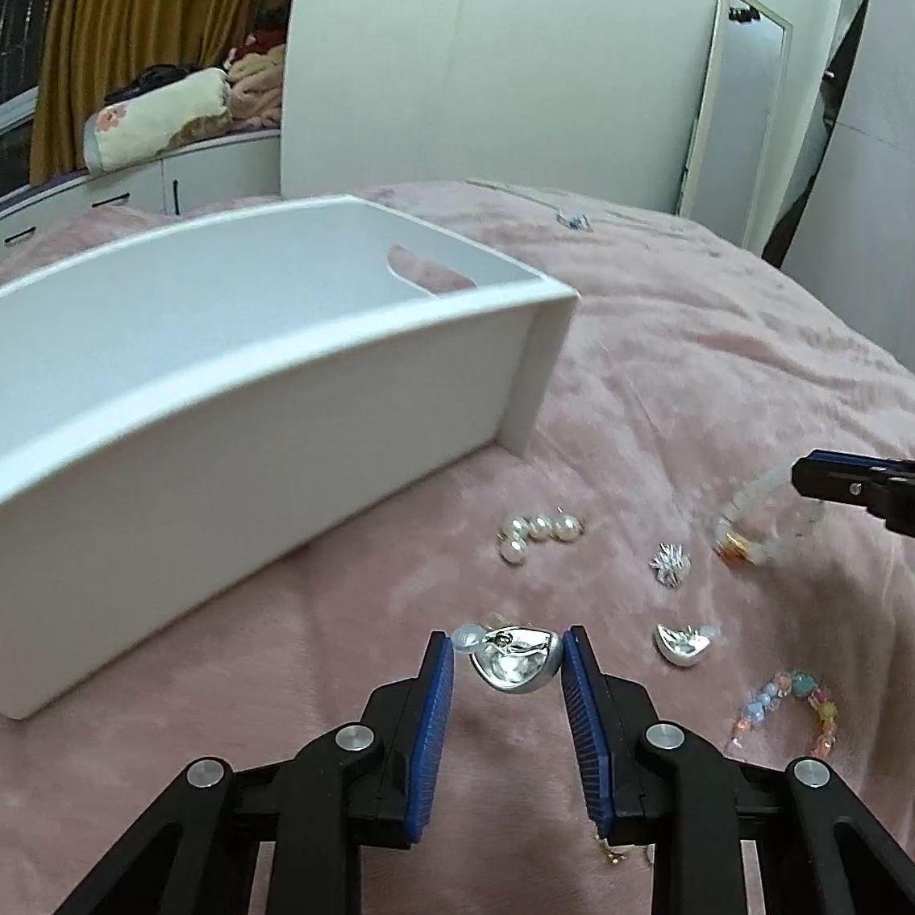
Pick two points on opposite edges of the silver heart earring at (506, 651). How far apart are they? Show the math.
Real span ≈ 1.7 cm
Endpoints: (505, 692), (507, 626)
Span in pixels = sqrt((507 - 505)^2 + (692 - 626)^2) = 66 px
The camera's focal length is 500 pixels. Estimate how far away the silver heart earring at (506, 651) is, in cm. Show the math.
Distance = focal length * real span / span in pixels = 500 * 1.7 / 66 = 12.9 cm
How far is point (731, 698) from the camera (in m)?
0.19
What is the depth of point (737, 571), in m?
0.24
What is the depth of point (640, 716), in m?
0.09
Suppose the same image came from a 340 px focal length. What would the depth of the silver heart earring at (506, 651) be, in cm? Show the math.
Distance = focal length * real span / span in pixels = 340 * 1.7 / 66 = 8.8 cm
